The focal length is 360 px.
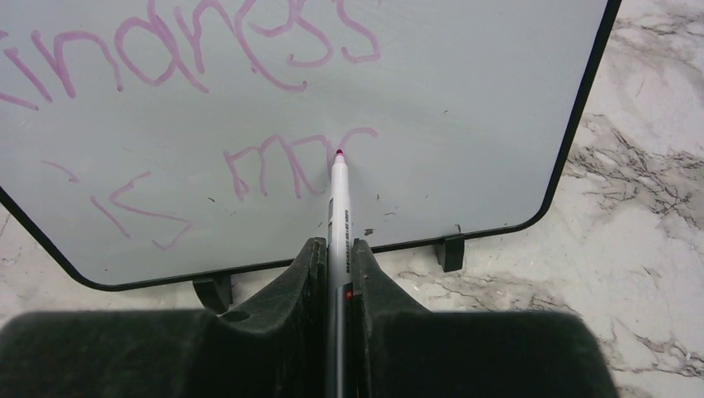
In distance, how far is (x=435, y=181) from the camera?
0.199 meters

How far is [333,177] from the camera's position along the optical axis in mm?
171

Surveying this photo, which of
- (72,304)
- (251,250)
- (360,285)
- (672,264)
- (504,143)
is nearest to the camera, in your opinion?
(360,285)

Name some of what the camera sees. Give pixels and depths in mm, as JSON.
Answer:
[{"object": "white marker", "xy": [338, 207], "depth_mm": 155}]

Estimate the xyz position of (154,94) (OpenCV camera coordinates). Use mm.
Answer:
(-87, -47, 156)

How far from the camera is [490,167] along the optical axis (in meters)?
0.196

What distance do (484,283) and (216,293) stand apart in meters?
0.184

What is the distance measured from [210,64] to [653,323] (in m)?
0.332

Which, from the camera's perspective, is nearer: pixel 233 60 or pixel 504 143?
pixel 233 60

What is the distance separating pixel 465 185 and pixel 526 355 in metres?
0.179

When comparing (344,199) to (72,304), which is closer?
(344,199)

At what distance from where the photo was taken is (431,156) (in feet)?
0.618

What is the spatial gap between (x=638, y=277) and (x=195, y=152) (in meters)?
0.314

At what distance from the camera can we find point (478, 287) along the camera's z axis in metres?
0.259

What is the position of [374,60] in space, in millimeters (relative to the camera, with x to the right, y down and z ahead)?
(9, -61, 155)

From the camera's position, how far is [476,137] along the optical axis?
0.600ft

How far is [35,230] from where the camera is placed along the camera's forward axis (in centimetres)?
19.7

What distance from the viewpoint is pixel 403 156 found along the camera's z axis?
0.614 feet
